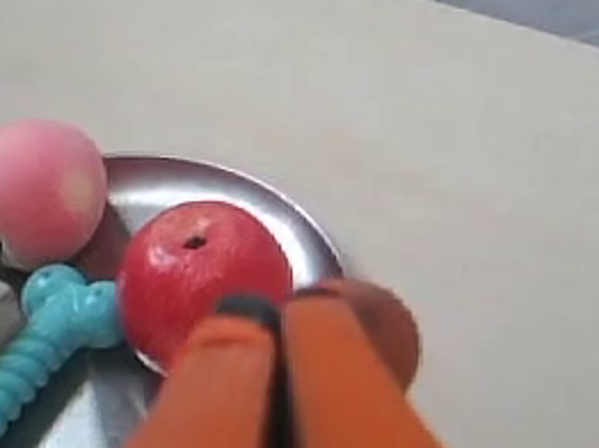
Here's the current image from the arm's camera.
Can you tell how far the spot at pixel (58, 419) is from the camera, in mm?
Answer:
524 mm
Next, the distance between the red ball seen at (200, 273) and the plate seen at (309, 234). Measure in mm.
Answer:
101 mm
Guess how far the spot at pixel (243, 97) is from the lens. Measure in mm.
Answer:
695 mm
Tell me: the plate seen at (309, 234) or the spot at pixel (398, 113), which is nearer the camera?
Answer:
the plate seen at (309, 234)
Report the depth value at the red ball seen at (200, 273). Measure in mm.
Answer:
488 mm
